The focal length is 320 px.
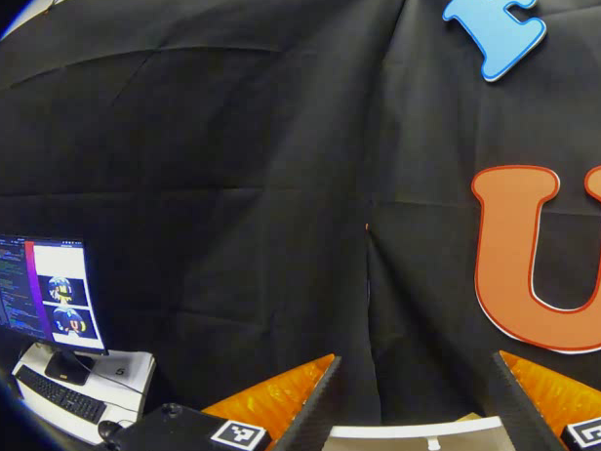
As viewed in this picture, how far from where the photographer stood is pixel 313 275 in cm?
68.8

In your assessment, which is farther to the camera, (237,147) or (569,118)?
(237,147)

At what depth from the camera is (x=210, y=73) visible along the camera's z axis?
0.64 m

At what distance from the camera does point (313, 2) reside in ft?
2.07

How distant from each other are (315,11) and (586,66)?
65.7 centimetres

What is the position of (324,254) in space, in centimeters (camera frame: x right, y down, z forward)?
(5.1, 7.1, 68.4)

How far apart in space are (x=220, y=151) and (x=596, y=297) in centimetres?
72.9

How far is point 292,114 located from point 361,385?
2.451 ft

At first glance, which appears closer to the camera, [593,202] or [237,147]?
[593,202]

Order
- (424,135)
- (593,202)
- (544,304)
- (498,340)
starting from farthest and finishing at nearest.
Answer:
(424,135), (498,340), (544,304), (593,202)

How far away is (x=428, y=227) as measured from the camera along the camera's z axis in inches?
20.54

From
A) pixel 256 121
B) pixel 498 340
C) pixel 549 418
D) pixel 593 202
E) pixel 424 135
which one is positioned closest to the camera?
pixel 549 418

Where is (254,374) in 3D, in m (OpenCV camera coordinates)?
(-0.154, 0.419, 0.724)

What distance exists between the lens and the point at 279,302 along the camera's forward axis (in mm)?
698

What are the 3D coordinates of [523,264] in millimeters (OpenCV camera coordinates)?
(295, 63, 339)

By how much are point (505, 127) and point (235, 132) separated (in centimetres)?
53.9

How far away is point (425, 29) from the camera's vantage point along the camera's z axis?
557mm

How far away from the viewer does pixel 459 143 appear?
0.47 meters

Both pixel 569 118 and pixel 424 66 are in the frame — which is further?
pixel 424 66

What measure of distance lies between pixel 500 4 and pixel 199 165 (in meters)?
0.71

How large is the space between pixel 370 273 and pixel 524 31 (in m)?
0.63

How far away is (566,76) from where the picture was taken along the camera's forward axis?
0.27 meters

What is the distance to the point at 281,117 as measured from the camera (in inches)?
26.08
